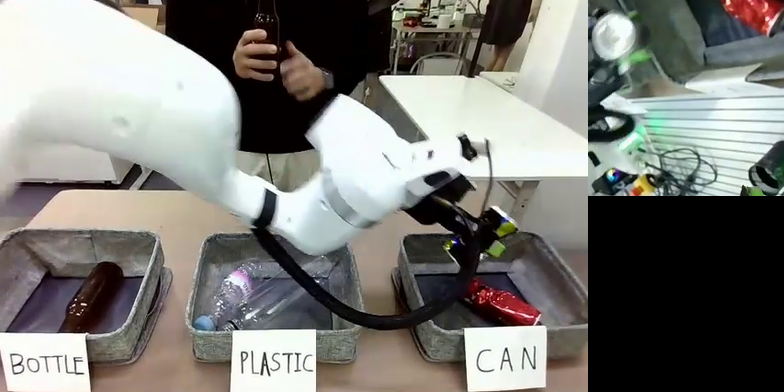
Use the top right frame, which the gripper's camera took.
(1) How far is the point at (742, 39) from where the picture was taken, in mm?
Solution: 552 mm.
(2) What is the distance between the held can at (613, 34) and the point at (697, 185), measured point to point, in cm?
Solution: 80.3 cm.
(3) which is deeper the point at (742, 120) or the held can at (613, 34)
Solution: The point at (742, 120).
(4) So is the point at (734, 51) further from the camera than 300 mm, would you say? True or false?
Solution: True.
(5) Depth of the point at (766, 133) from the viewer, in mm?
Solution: 823 mm.
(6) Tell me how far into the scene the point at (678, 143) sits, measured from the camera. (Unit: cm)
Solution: 109.3 cm.
